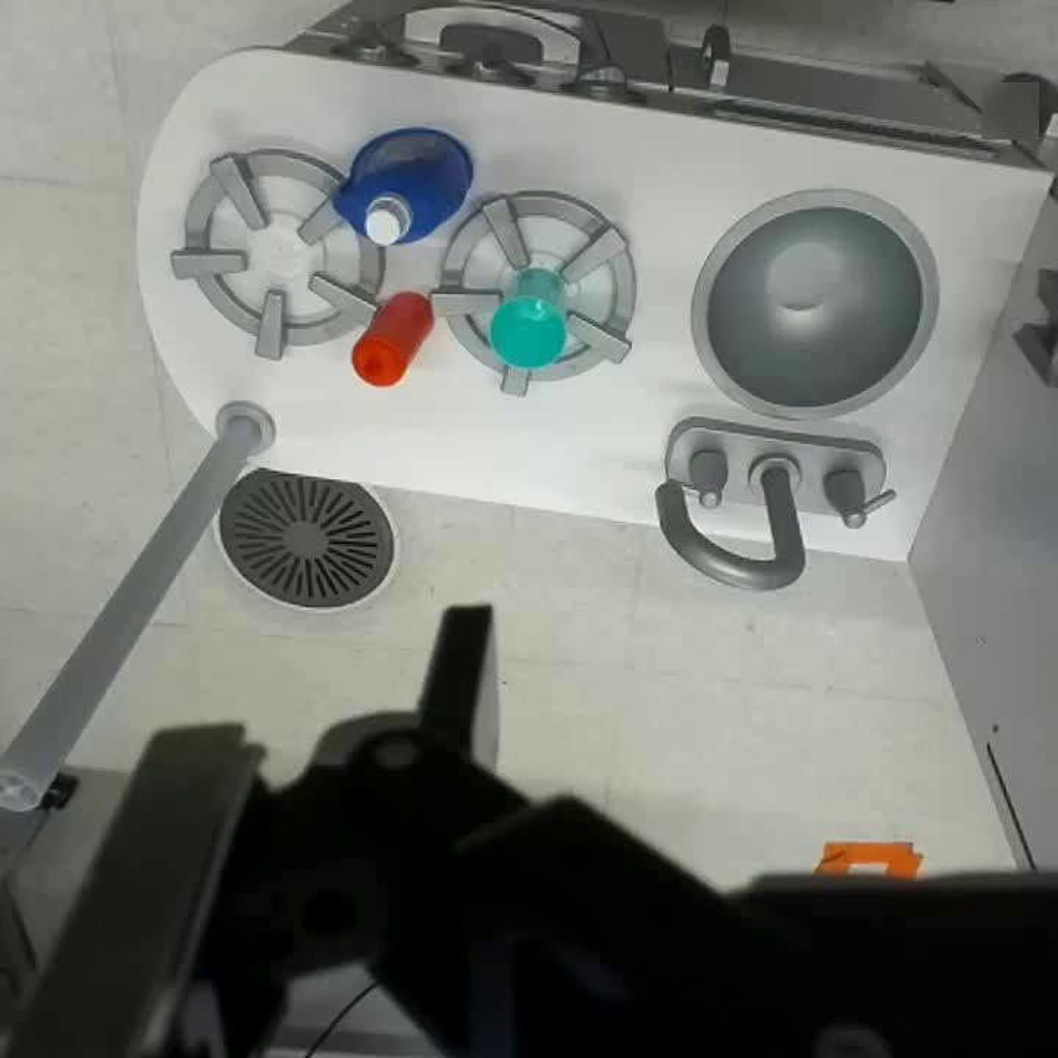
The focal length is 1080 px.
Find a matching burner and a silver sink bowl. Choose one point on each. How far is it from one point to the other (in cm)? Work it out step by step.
Matching burner: pixel (537, 229), depth ≈ 69.5 cm
Silver sink bowl: pixel (817, 281), depth ≈ 72.4 cm
Gap across the image ≈ 18.9 cm
Depth gap = 72.4 - 69.5 = 2.9 cm
Total distance = √(gap across the image² + depth gap²) = √(18.9² + 2.9²) = 19.1 cm
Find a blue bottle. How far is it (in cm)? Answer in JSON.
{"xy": [400, 196], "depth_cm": 59.0}
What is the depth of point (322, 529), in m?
1.296
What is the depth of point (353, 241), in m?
0.707
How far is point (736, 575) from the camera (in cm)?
64.4
